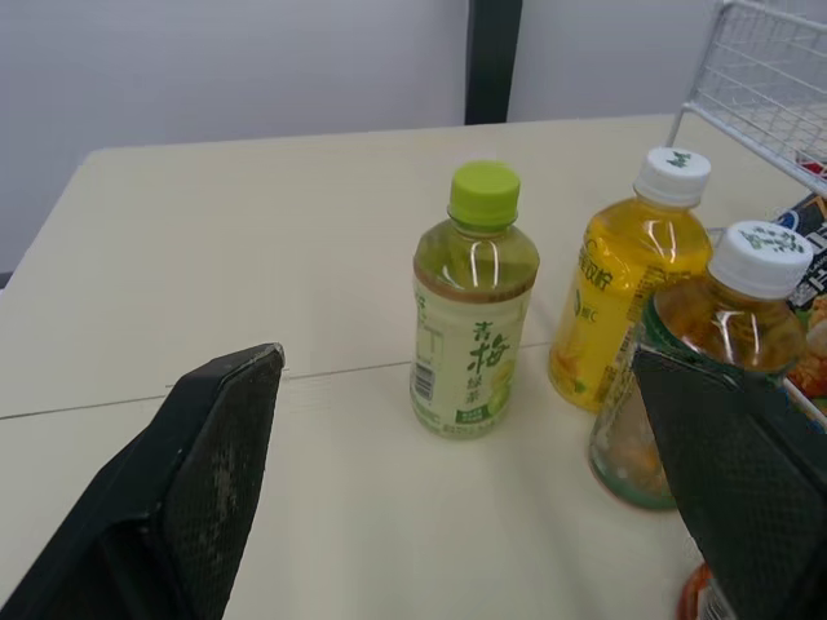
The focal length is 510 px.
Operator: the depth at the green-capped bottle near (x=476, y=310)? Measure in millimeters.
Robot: 233 mm.
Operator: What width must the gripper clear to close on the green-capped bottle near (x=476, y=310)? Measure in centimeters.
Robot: 5.6 cm.
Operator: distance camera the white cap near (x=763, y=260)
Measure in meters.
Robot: 0.180 m.
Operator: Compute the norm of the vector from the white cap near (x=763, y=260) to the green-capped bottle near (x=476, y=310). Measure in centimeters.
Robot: 11.2 cm.
